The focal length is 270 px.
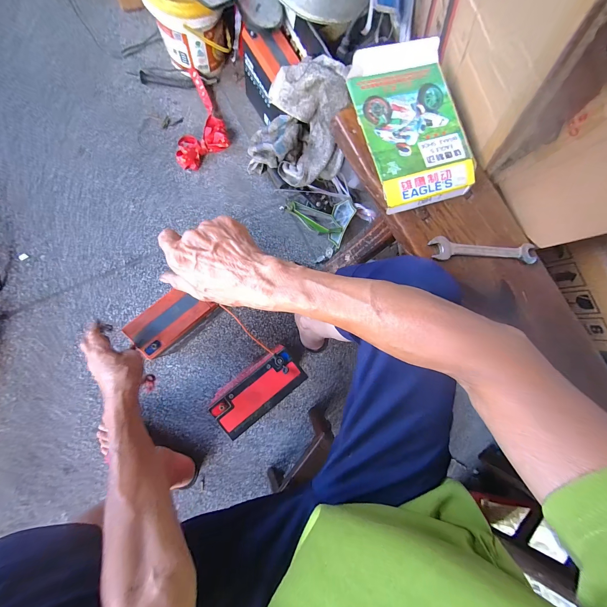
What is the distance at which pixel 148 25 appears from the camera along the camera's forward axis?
29.87 inches

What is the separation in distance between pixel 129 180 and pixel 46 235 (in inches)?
9.04

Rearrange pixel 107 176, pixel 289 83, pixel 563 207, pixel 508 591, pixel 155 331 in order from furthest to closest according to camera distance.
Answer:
pixel 107 176 > pixel 289 83 > pixel 155 331 > pixel 563 207 > pixel 508 591

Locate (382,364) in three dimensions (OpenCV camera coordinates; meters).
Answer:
(0.088, 0.068, 0.298)

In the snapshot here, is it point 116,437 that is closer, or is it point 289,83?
point 116,437

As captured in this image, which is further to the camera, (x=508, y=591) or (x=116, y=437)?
(x=116, y=437)

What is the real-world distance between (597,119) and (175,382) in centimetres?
79.5

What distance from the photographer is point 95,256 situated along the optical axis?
2.117ft

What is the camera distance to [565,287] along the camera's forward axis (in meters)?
0.487

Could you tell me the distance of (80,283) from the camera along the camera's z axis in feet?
2.095

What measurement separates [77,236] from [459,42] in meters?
0.815

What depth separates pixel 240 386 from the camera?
509 mm

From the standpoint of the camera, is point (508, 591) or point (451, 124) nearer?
point (508, 591)

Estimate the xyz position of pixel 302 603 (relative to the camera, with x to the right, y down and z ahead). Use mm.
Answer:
(-1, 268, 239)

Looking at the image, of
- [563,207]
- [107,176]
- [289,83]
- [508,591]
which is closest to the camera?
[508,591]

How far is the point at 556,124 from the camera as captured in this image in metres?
0.285

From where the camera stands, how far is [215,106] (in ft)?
2.408

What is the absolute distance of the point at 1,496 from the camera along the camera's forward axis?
0.586 m

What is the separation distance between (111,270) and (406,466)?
2.401 ft

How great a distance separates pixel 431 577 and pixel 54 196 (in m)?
0.941

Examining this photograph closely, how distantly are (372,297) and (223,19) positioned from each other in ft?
2.865

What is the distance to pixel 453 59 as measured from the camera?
0.349 meters

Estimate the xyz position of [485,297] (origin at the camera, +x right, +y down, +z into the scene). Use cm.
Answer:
(23.1, -0.7, 34.0)
